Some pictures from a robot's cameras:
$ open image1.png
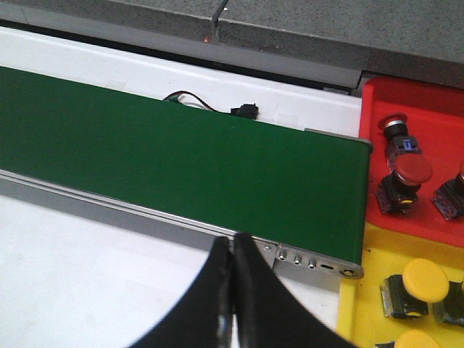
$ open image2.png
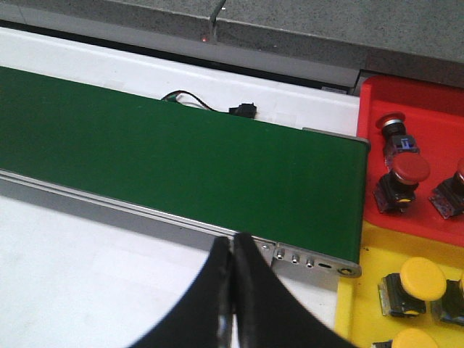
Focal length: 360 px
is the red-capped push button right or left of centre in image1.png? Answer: Right.
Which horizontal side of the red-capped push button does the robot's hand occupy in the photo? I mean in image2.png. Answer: Left.
